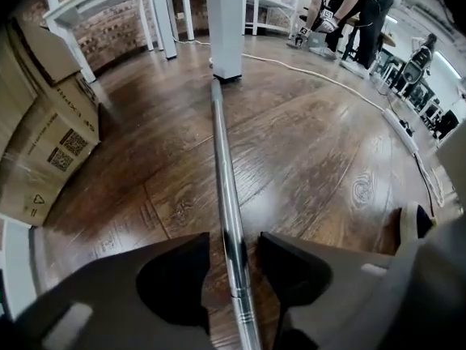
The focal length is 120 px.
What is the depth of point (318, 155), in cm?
15.5
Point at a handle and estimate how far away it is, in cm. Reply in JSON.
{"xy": [222, 159], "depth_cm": 14.8}
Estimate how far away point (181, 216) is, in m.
0.12
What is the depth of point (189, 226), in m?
0.12
